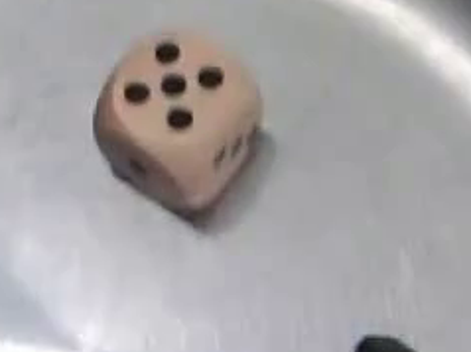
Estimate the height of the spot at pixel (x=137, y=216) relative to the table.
It's 0.0 cm up.
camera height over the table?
The camera is at 21.1 cm.
